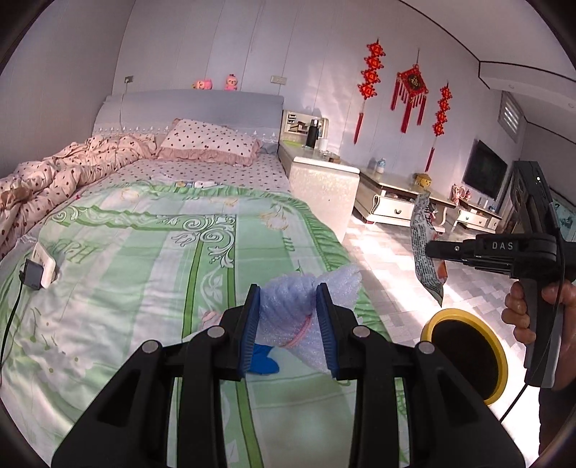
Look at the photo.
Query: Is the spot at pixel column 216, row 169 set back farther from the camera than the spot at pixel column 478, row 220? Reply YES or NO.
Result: NO
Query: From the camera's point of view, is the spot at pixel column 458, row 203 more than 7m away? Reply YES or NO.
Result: NO
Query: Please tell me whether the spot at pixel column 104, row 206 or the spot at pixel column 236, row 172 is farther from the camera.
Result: the spot at pixel column 236, row 172
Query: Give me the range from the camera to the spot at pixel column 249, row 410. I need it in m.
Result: 0.22m
